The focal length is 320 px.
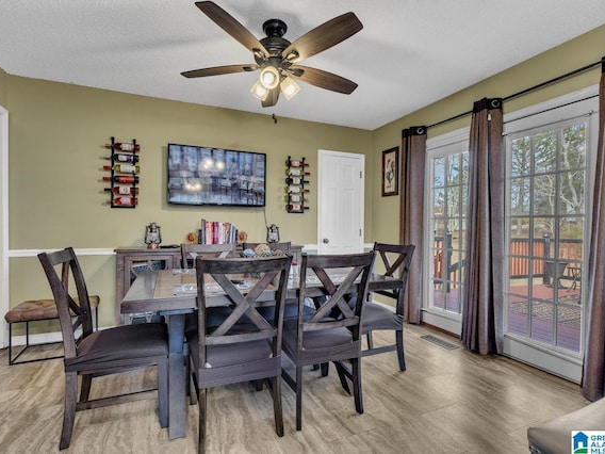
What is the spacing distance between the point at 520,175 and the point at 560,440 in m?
2.58

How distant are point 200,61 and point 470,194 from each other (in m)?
2.90

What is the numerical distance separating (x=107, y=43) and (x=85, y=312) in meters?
2.14

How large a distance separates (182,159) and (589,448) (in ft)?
12.6

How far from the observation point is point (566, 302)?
2691 millimetres

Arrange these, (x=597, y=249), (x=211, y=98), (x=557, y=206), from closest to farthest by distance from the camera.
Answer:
(x=597, y=249) → (x=557, y=206) → (x=211, y=98)

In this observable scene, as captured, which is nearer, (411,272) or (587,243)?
(587,243)

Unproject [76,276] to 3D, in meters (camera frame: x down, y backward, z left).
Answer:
(0.34, -2.10, 1.55)

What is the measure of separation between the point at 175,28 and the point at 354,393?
2.93m

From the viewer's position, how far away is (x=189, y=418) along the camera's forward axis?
1978 mm

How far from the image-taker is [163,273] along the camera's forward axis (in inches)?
97.4

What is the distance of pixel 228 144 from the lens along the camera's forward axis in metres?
3.99

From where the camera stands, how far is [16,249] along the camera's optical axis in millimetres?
3083

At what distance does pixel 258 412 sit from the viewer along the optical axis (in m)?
2.04

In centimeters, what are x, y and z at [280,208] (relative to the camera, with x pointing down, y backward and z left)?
(-26, -431, 30)

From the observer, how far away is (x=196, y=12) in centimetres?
218

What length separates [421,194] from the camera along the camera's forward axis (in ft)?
13.2

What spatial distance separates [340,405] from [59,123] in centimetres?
380

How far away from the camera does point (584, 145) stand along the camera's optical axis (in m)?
2.58

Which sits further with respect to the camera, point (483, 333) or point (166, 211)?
point (166, 211)

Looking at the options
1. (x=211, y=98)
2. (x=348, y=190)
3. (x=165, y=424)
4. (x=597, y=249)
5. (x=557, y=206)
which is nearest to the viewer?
(x=165, y=424)

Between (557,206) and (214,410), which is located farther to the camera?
(557,206)

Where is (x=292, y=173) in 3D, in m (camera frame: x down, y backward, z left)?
(-0.74, -4.35, 0.14)
